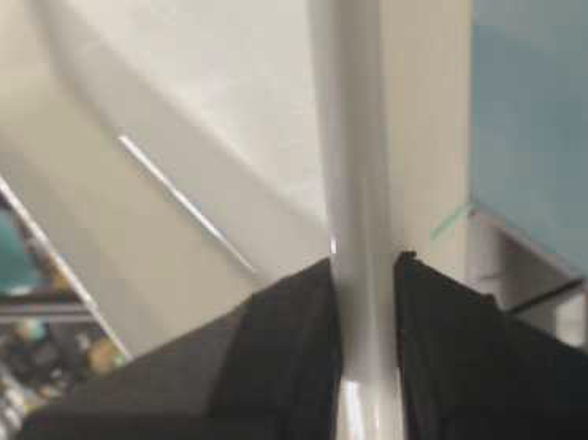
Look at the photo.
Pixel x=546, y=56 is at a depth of 563 millimetres.
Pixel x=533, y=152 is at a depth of 613 millimetres.
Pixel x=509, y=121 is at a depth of 621 millimetres.
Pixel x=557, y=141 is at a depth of 586 millimetres.
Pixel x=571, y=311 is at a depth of 632 millimetres.
